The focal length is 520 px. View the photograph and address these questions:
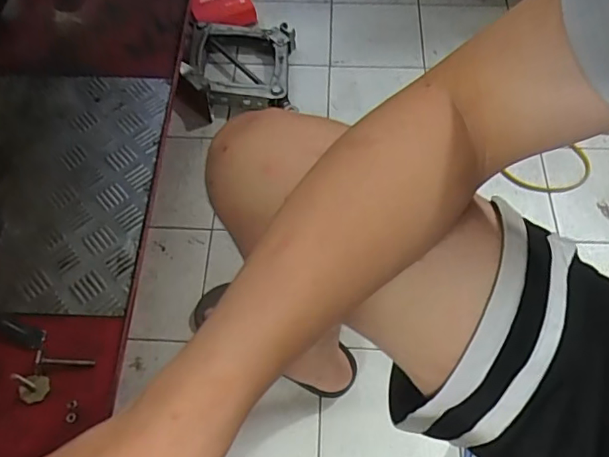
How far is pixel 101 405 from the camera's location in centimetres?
60.3

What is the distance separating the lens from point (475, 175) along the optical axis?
30.1 cm

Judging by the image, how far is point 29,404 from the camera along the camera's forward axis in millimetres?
589

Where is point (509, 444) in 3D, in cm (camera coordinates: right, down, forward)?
(15.2, 16.0, 38.5)

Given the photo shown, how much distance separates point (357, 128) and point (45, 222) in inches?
21.71

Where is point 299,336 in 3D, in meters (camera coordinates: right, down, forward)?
(-0.002, 0.050, 0.241)

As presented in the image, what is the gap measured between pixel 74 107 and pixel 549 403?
73.5 cm

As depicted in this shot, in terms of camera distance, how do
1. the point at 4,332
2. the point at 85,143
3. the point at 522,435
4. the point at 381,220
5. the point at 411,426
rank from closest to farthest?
the point at 381,220, the point at 522,435, the point at 411,426, the point at 4,332, the point at 85,143

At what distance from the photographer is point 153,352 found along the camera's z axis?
31.38 inches

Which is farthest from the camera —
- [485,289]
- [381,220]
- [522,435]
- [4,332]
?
[4,332]

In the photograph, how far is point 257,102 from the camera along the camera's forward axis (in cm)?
98.2

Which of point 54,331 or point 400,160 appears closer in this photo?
point 400,160

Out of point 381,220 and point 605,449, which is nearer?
point 381,220

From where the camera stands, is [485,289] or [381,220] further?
[485,289]

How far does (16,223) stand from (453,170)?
0.614 meters

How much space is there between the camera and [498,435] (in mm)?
383

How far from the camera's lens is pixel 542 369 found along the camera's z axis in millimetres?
346

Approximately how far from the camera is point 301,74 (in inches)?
41.43

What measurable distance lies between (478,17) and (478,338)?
3.409 ft

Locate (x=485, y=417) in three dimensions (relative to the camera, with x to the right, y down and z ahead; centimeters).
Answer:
(13.1, 13.7, 37.7)

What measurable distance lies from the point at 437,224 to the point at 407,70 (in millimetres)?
863

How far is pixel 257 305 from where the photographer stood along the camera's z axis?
235mm

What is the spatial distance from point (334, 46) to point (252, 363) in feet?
3.136
